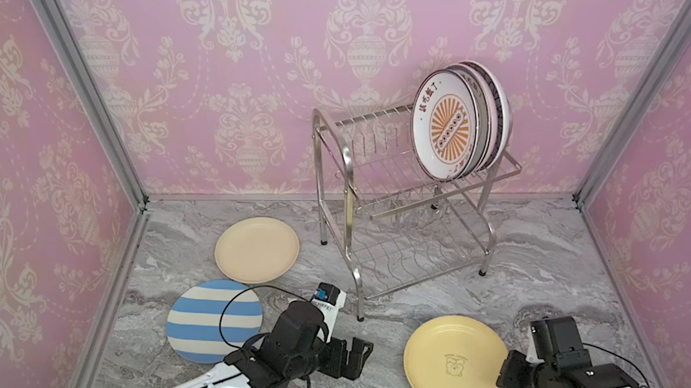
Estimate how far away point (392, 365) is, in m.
0.931
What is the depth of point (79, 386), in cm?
96.5
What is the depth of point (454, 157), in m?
0.850
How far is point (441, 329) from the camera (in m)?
0.955
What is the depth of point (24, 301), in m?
0.830
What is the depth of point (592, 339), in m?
0.973
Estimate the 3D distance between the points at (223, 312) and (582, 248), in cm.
87.8
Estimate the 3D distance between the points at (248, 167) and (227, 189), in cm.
10.2
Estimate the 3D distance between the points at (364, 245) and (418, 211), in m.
0.221
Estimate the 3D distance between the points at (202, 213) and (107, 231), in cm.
22.9
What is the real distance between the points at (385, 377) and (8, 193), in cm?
75.6
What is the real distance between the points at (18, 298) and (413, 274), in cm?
75.3
